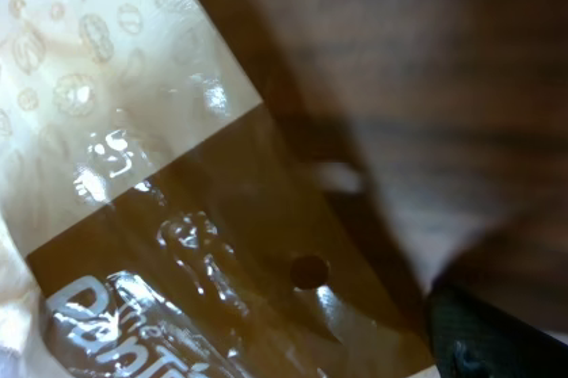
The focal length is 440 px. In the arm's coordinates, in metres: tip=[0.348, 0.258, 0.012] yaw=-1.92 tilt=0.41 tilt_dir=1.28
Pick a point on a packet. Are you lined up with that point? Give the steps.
Packet: pixel (214, 293)
Spot straight below the gripper: (240, 270)
Offset right in the picture ≈ -0.005 m
Offset up in the picture ≈ -0.007 m
Picture right, in the arm's axes = (cos(yaw), sin(yaw)) = (cos(-1.92), sin(-1.92)) = (-0.342, -0.940)
Picture up, in the arm's axes = (-sin(yaw), cos(yaw)) = (0.940, -0.342)
Move = offset right · picture right + offset up · picture up = -0.005 · (-0.342, -0.940) + (-0.007) · (0.940, -0.342) = (-0.005, 0.007) m
Goal = tip + move = (0.348, 0.258) + (-0.005, 0.007) = (0.343, 0.265) m
Distance to move = √((-0.005)² + 0.007²) = 0.009 m
Lined up (within 0.02 m)? 0.009 < 0.02, so yes
